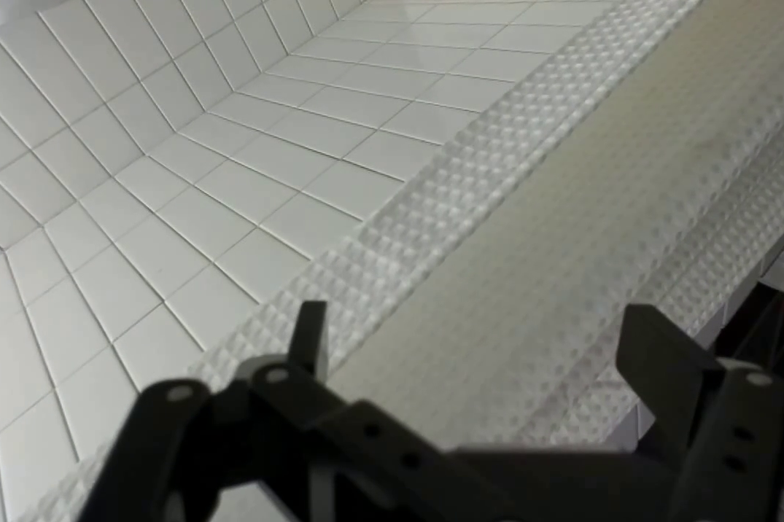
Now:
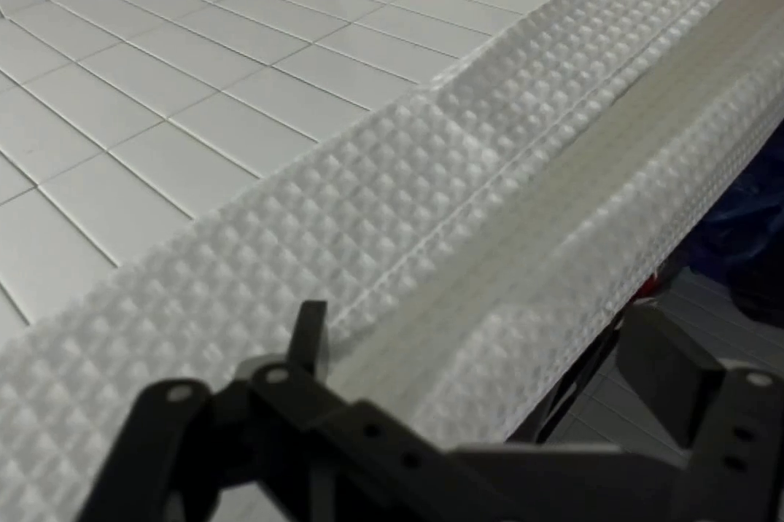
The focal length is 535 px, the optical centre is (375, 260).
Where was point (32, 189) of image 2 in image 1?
[160, 305]
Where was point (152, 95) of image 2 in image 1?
[248, 205]
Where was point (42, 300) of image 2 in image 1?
hidden
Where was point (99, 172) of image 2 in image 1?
[207, 282]
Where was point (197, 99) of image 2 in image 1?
[281, 202]
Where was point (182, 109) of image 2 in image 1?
[270, 214]
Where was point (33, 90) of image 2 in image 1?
[163, 216]
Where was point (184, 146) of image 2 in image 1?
[270, 249]
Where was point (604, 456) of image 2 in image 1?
on the gripper
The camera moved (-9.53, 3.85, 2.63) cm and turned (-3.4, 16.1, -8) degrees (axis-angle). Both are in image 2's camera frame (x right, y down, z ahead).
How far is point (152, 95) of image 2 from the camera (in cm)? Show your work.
In image 1: (248, 205)
Lens distortion: small
With the camera's turn undone = (248, 205) rotated by (3.4, -16.1, 8) degrees = (84, 134)
Shift in x = 84 - 152 = -68 px
Pixels from centre = 84 - 375 = -291 px
Depth = (focal length · move right - pixels from centre · move ahead) / shift = (535 · (-9.53) - (-291) · 2.63) / (-68) = (-5098.55 - (-765.33)) / (-68) = -4333.22 / (-68) = 63.7 cm
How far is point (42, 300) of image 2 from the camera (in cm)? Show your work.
In image 1: hidden, so can't triangulate
Estimated depth ≈ 42.8 cm
